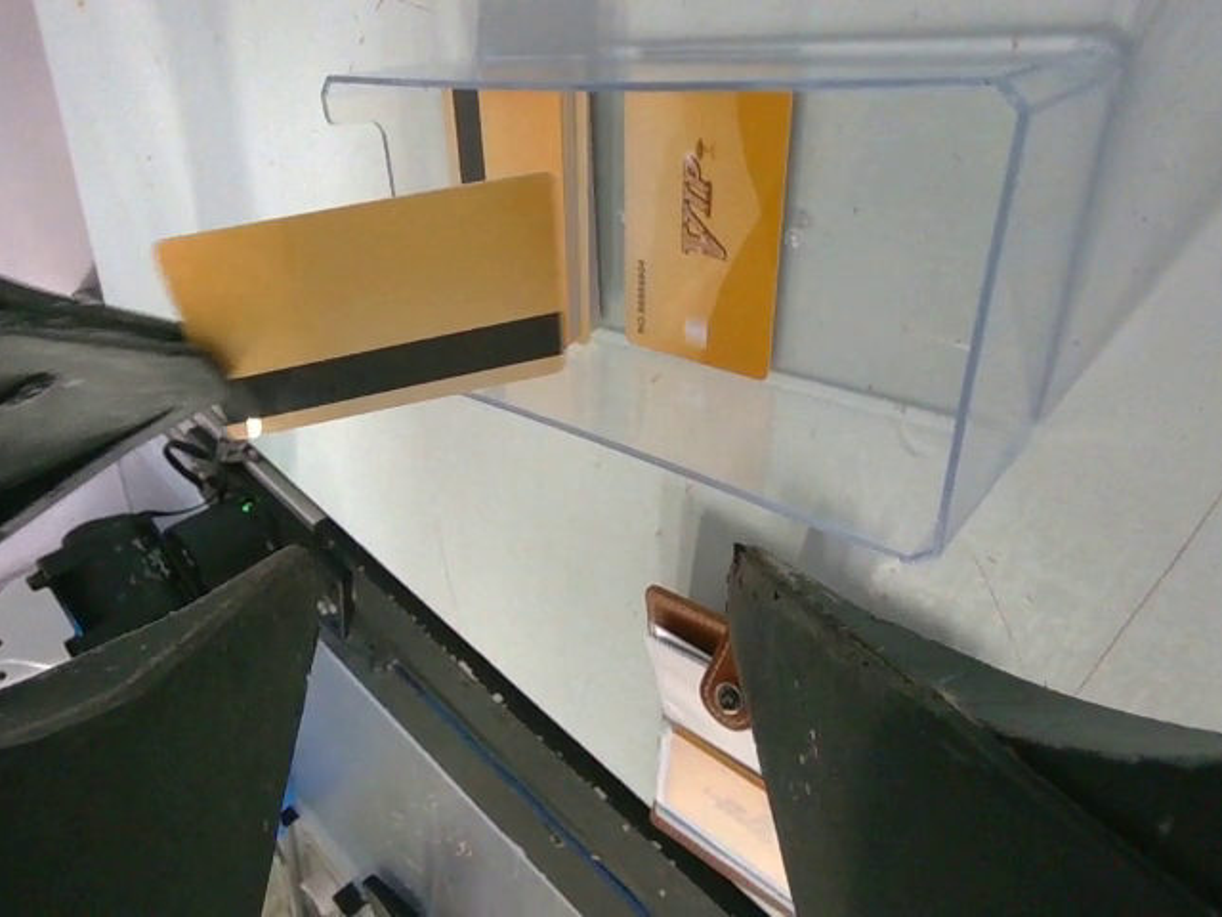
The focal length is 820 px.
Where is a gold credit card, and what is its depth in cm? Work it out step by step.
Position in the image: (705, 138)
Endpoints: (708, 92), (708, 363)
Span in the image = 363 − 92 = 271 px
True span ≈ 7.9 cm
Distance = focal length × true span / span in the image = 820 × 7.9 / 271 = 23.9 cm
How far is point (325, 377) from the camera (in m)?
0.193
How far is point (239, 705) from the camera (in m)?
0.107
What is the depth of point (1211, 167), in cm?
15.9
